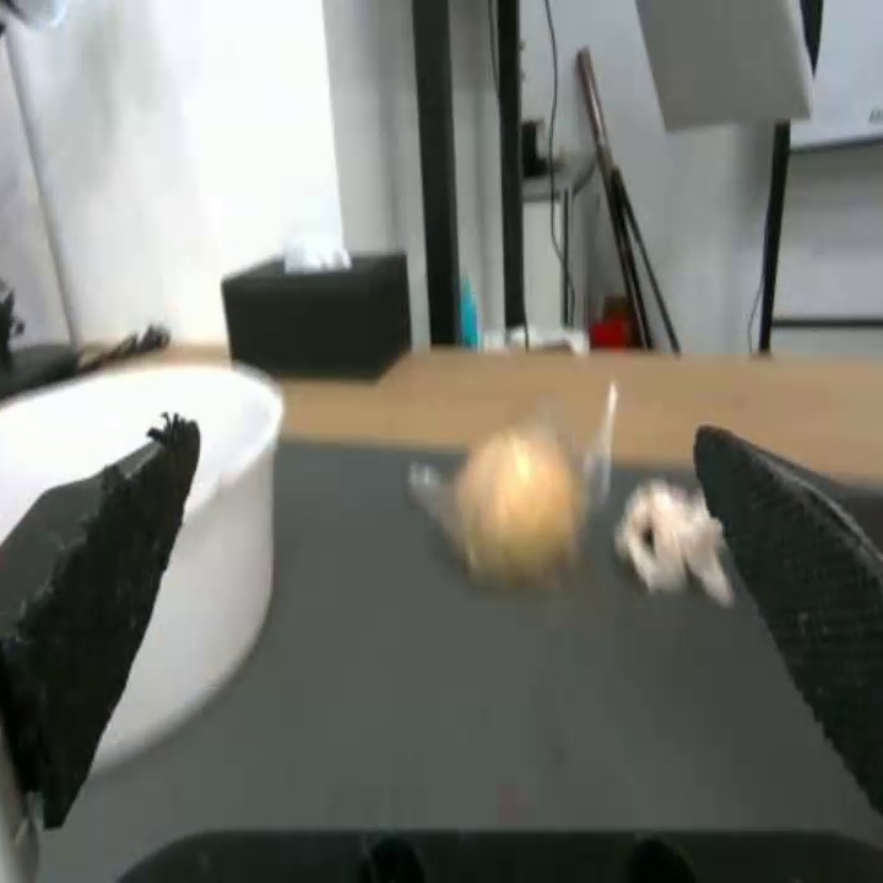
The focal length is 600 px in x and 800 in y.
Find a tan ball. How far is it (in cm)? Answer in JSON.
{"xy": [519, 486], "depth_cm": 34.9}
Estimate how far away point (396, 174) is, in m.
0.920
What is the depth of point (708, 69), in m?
1.562
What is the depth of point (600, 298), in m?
2.917
